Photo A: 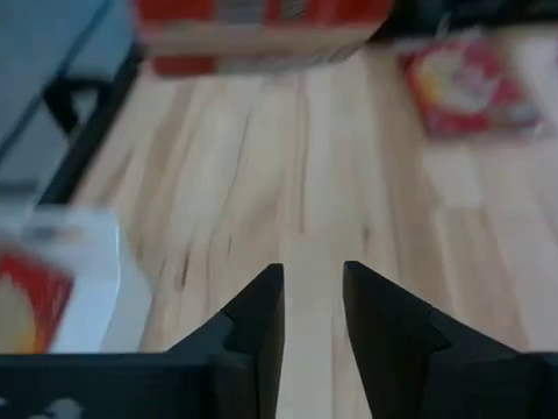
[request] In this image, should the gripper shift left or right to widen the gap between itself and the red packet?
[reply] left
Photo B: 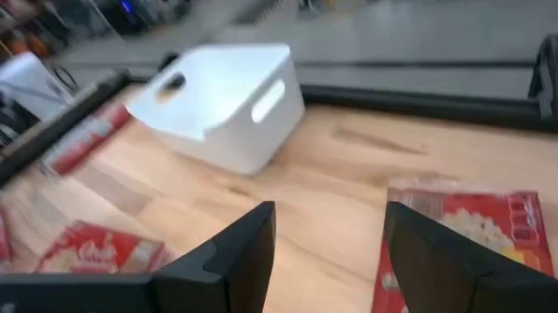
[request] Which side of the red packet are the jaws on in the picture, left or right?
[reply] right
